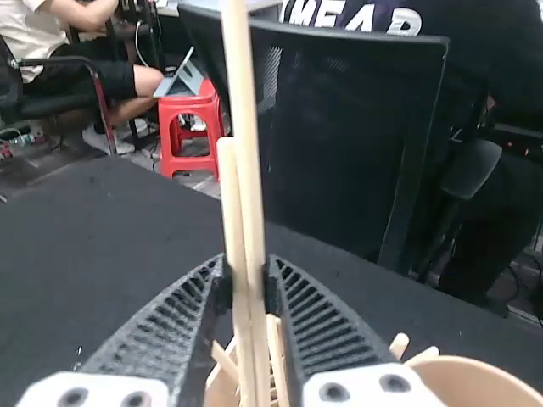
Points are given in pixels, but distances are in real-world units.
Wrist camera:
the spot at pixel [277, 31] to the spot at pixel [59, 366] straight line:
469 millimeters
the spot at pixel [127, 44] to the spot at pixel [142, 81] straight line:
224 millimeters
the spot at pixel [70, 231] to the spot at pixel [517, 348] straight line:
514 millimeters
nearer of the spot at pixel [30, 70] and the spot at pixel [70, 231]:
the spot at pixel [70, 231]
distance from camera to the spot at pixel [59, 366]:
353 millimeters
